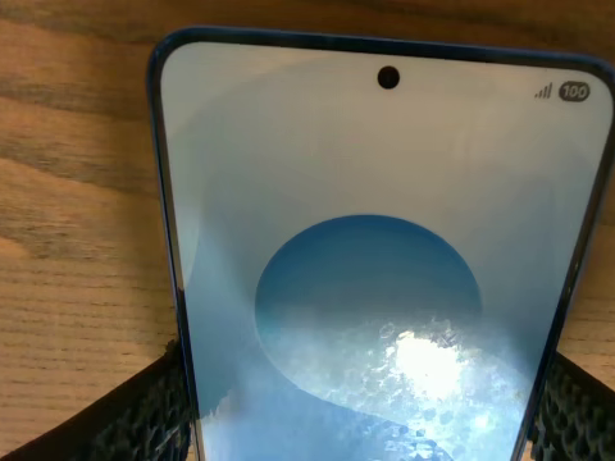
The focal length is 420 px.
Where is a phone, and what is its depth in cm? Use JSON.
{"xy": [383, 165], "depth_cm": 6.9}
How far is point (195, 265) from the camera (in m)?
0.08
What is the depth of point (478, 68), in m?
0.06
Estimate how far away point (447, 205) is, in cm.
7.2
